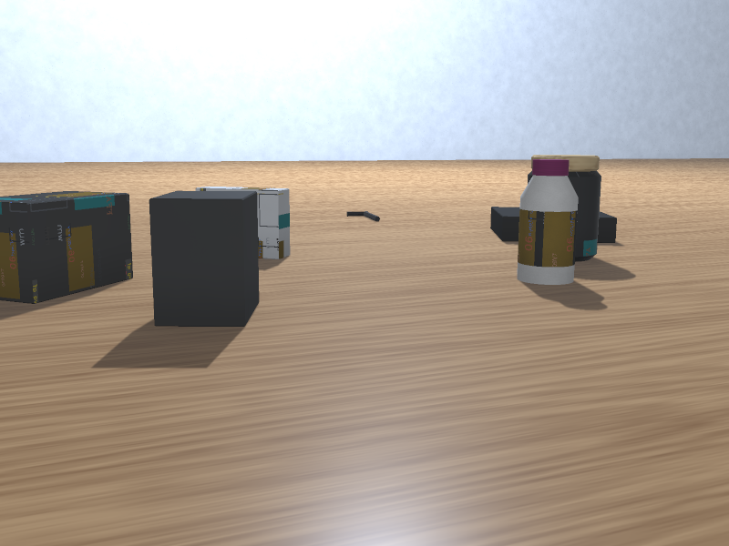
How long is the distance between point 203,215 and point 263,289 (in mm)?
144

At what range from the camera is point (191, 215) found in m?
0.477

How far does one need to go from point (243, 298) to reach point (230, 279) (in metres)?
0.015

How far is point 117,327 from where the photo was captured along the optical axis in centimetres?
48.7

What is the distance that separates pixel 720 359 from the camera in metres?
0.423

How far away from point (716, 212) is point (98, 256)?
106.4cm

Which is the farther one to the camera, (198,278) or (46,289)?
(46,289)

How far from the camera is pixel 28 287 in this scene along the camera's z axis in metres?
0.551

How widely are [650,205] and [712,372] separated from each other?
1105 mm

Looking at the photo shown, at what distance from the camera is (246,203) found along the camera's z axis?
0.492 meters

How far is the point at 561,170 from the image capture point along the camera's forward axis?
2.074ft

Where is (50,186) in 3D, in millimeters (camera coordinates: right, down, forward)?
(-777, -215, 1880)

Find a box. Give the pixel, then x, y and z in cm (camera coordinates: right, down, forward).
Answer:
(63, 244), at (-22.8, -2.2, 57.5)

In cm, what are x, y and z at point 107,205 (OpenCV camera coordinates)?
(-20.9, -5.5, 61.9)

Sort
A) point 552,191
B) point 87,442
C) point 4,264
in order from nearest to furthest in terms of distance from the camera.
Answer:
point 87,442 → point 4,264 → point 552,191

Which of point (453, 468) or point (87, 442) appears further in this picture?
point (87, 442)

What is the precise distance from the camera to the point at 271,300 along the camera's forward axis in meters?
0.569

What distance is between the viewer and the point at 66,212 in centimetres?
57.6

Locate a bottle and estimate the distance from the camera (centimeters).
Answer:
[548, 225], 63.0 centimeters
